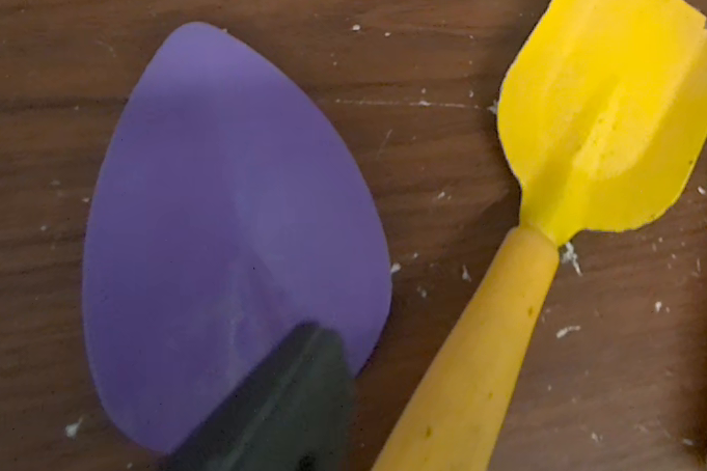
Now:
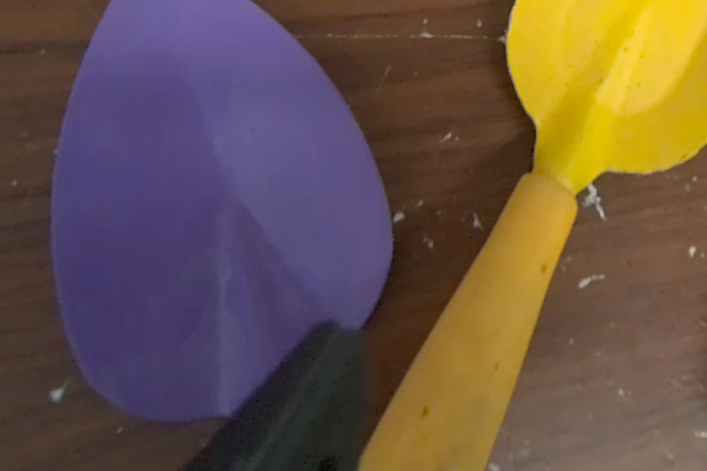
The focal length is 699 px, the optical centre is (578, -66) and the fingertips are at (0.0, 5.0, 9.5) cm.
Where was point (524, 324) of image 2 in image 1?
[513, 361]
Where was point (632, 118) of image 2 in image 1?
[606, 182]
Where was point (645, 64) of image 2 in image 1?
[617, 134]
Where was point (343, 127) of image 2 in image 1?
[351, 182]
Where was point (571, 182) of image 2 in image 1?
[554, 235]
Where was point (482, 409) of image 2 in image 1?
[477, 434]
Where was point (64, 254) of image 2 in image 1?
[92, 294]
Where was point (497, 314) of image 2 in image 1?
[490, 350]
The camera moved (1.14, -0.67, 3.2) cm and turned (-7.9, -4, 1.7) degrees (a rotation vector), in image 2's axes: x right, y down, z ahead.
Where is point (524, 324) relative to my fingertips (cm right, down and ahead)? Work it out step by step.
Same point in image 1: (513, 361)
Lens distortion: small
Corrected for the turn = (513, 361) rotated by (7.9, 4, -1.7) degrees = (575, 238)
Shift in y = 238 − 324 = -86 px
Pixels from centre = 238 − (-66) = 304 px
Depth = (focal length × move down − pixels from centre × move ahead) / shift = (699 × (-0.67) − 304 × 3.2) / (-86) = (-468.33 − 972.8) / (-86) = -1441.13 / (-86) = 16.8 cm
Right of the camera ≈ -1.3 cm
Down from the camera ≈ 8.8 cm
Offset = (right, down, depth) − fingertips = (-1.3, 8.8, 16.8) − (0.0, 5.0, 9.5) = (-1.3, 3.8, 7.3) cm
Between the fingers? no
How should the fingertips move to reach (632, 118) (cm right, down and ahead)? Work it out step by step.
Same point in image 1: (606, 182)
Lens distortion: small, but non-square pixels can throw off triangulation
Depth by eye ≈ 20.1 cm
Right of the camera ≈ 1.6 cm
Down from the camera ≈ 4.9 cm
Offset = (right, down, depth) − fingertips = (1.6, 4.9, 20.1) − (0.0, 5.0, 9.5) = (1.6, -0.1, 10.6) cm
Between the fingers? no
